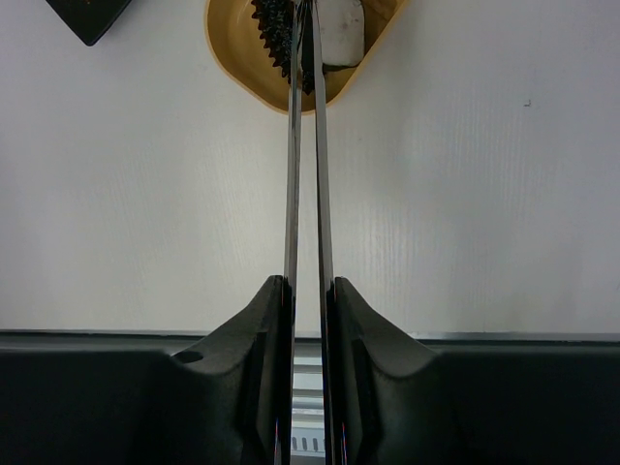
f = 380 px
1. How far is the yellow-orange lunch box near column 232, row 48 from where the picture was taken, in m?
0.258
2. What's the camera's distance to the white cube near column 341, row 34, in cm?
24.9
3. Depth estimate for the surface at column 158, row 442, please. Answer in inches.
1.4
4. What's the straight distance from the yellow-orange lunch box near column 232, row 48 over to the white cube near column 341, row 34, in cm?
7.4
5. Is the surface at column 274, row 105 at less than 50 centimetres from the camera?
yes
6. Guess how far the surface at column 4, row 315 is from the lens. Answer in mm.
397
